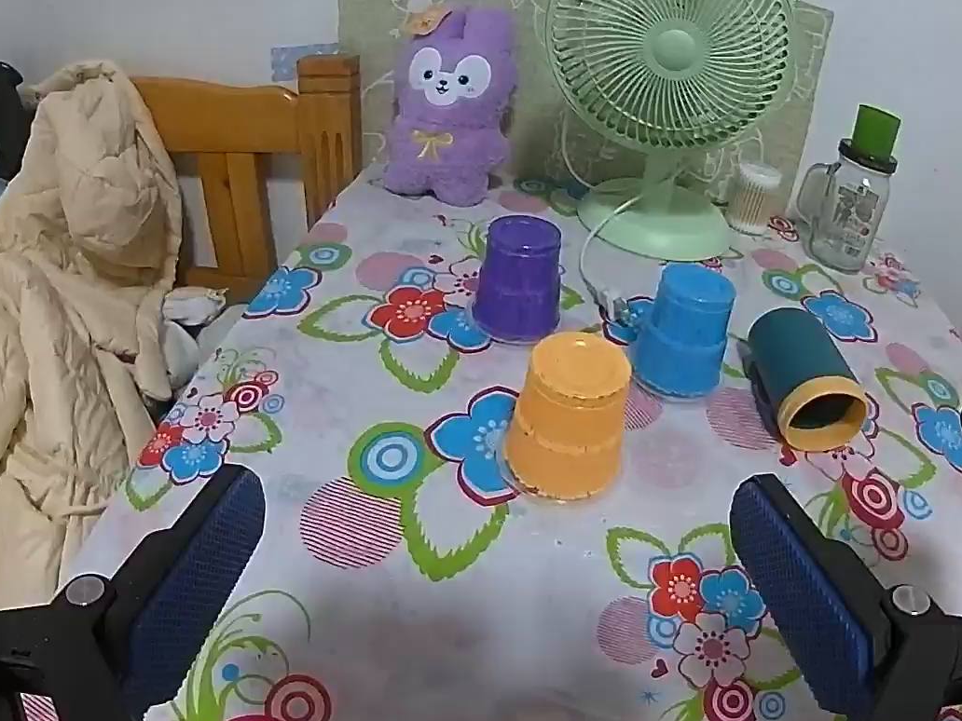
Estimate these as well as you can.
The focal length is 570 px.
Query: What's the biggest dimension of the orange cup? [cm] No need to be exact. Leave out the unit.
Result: 9
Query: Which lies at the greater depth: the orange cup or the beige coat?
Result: beige coat
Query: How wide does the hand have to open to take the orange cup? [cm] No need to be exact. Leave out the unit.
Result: 6
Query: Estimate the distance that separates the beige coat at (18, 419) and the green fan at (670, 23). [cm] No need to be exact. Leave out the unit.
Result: 62
